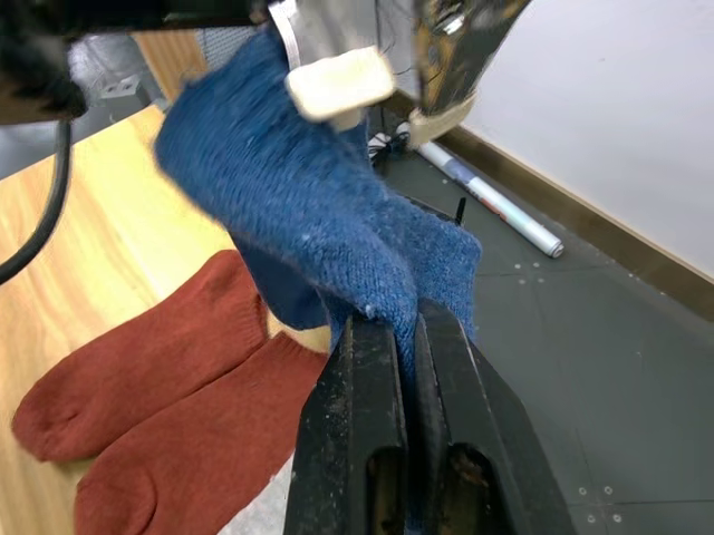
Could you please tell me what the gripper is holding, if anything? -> A blue knitted fabric item, likely a sock
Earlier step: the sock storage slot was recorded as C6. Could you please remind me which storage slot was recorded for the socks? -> Slot C6
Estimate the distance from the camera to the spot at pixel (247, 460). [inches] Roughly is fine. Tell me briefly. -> Maybe 10 inches.
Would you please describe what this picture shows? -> A dark gripper holds a blue knitted item that looks like a sock, beside a pair of reddish-brown socks on a light wooden surface, with a grey floor and a white wall behind.
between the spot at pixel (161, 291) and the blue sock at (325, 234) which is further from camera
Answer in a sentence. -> My answer is the spot at pixel (161, 291).
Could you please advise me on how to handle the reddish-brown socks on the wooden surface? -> Grip them gently by the cuff and lift slowly so the knit fabric doesn't stretch or snag.
